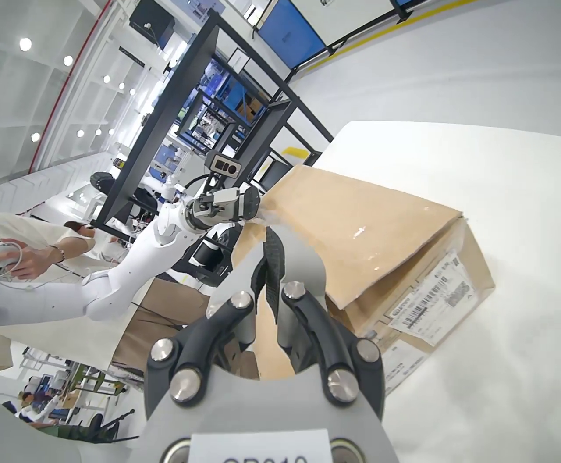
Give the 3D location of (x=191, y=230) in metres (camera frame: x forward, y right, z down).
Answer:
(0.450, -0.168, -0.001)

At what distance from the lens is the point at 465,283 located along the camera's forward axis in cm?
19.8

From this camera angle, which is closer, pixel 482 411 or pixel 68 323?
pixel 482 411

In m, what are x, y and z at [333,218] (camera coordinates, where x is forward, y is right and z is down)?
(0.252, 0.073, -0.014)

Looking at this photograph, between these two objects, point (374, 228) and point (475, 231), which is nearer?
point (374, 228)

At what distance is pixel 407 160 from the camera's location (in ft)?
1.37

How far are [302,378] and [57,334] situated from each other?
97.0cm

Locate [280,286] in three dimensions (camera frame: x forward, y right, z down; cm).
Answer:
(8.9, 0.4, 2.4)

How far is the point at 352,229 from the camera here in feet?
0.72

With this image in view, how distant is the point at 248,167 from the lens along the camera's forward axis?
2.598 ft

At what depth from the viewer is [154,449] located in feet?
0.16

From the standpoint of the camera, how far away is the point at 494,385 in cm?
19.3

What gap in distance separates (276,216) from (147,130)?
0.59 m

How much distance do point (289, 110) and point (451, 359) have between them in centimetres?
78.0

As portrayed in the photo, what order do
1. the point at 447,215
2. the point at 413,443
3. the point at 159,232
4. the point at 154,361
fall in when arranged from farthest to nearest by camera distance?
1. the point at 159,232
2. the point at 413,443
3. the point at 447,215
4. the point at 154,361

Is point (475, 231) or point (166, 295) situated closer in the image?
point (475, 231)

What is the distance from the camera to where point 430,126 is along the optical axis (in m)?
0.41

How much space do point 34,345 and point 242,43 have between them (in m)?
1.15

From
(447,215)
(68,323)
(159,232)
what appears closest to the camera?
(447,215)

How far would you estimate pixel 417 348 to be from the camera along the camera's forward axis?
0.739ft

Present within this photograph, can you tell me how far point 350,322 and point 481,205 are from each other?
0.894ft

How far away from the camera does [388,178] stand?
432 millimetres

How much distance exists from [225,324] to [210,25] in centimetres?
83.1
